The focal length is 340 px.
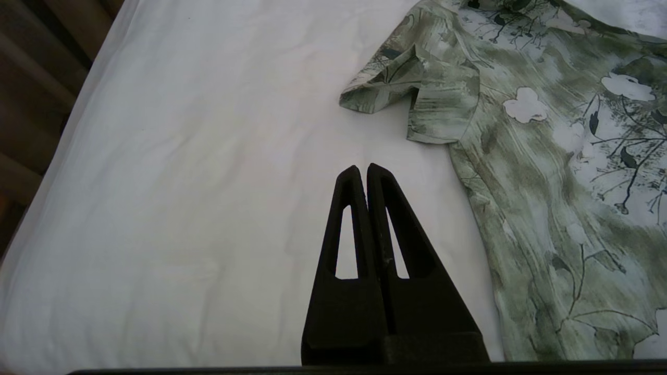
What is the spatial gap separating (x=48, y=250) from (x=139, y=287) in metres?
0.099

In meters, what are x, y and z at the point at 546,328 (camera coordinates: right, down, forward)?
(0.146, 0.095, 0.229)

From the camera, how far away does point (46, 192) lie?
0.327m

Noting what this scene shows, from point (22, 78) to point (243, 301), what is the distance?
1.312 meters

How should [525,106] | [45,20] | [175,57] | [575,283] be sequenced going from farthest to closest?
[45,20], [175,57], [525,106], [575,283]

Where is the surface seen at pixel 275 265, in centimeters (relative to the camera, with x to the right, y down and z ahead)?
(-4.6, 5.9, 26.7)

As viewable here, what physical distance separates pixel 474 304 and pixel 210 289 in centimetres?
19.8

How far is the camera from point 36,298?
0.894ft

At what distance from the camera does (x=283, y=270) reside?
26.5cm

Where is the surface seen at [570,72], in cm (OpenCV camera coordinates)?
(24.7, -12.4, 34.9)

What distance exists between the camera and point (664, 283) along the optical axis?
0.757ft

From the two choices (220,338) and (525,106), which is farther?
(525,106)

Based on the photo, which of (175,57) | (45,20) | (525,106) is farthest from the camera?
(45,20)

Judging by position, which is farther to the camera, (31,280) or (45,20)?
(45,20)

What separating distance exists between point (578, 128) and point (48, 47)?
1582 mm

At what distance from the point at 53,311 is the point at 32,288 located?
1.22 inches

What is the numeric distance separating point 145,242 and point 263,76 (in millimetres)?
205

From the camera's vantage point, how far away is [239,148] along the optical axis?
325mm

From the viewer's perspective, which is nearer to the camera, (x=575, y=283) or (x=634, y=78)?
(x=575, y=283)

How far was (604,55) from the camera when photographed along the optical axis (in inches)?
13.88

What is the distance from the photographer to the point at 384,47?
0.393 meters

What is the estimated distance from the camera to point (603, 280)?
234mm

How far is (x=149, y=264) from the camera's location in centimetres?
27.7
